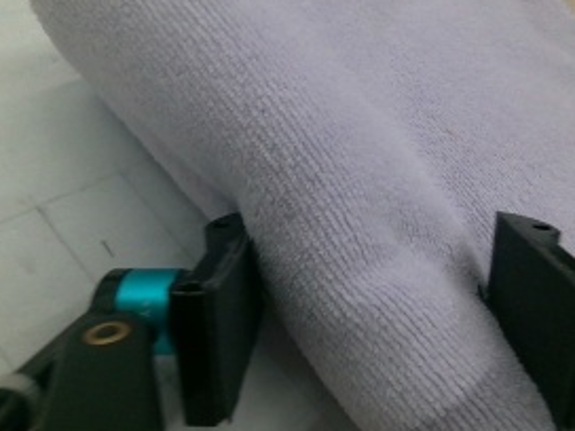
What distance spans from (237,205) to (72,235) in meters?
0.04

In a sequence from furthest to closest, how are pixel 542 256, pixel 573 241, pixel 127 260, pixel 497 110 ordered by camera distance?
pixel 497 110
pixel 573 241
pixel 127 260
pixel 542 256

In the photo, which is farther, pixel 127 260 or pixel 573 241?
pixel 573 241

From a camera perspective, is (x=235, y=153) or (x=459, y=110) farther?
(x=459, y=110)

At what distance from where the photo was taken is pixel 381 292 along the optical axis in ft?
0.25

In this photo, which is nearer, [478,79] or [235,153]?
[235,153]

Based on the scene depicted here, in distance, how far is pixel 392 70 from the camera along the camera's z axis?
0.444 ft

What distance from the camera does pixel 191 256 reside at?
10.9 centimetres

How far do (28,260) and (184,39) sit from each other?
0.185ft

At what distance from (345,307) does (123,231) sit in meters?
0.06

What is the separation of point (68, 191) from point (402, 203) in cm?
7.6

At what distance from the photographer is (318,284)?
2.99 inches

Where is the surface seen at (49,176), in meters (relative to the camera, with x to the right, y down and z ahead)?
(-0.054, -0.009, 0.112)

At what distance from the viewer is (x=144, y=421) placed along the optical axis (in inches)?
2.08

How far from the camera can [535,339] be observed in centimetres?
7.3

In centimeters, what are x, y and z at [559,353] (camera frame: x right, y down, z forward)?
(4.2, 2.2, 6.7)

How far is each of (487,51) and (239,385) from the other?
0.15 metres

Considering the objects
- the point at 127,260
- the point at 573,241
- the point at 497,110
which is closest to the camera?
the point at 127,260

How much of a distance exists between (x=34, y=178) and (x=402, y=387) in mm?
92

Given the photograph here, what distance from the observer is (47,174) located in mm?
112

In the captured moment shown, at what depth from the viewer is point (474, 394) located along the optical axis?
70 mm

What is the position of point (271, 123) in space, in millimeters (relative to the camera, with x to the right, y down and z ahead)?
(-2, -16, 80)

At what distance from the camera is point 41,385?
0.228ft
